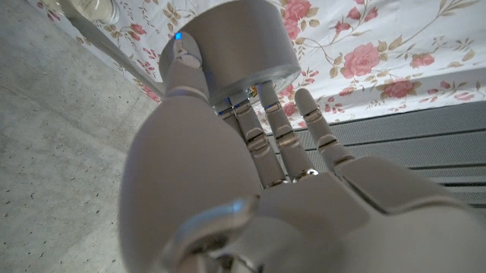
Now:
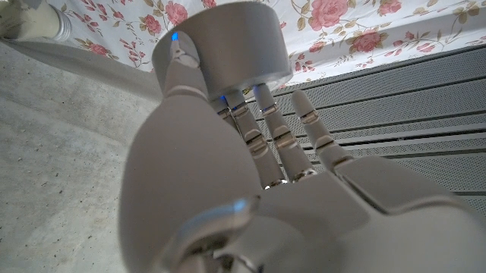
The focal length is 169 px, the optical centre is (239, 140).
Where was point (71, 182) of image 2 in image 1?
[107, 203]
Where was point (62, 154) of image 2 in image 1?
[105, 176]
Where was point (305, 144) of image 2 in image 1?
hidden
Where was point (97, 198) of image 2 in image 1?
hidden
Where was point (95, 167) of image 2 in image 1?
hidden
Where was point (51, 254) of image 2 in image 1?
out of view
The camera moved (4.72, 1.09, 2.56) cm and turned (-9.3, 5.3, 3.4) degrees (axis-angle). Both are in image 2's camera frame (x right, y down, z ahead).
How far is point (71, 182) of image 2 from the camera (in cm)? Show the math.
Match in image 1: (107, 203)
Lens distortion: small, but non-square pixels can throw off triangulation
Estimated depth ≈ 62.4 cm
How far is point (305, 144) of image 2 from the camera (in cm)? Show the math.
Match in image 1: hidden, so can't triangulate
Estimated depth ≈ 123.2 cm
